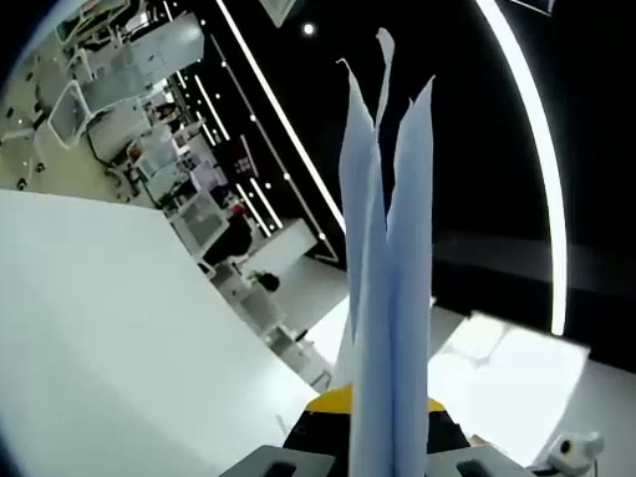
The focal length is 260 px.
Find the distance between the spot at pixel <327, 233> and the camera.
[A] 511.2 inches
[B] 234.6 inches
B
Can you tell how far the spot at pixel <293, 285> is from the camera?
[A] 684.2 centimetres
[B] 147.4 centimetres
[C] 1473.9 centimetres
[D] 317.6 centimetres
A
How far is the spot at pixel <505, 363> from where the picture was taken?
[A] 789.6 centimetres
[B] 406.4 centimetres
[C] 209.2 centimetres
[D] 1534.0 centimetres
C
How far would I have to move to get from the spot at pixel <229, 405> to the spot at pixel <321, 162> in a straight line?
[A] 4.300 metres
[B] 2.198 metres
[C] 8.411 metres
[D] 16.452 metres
A
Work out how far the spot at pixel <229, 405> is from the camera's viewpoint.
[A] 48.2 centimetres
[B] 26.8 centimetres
B
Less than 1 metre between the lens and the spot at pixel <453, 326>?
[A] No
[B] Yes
A
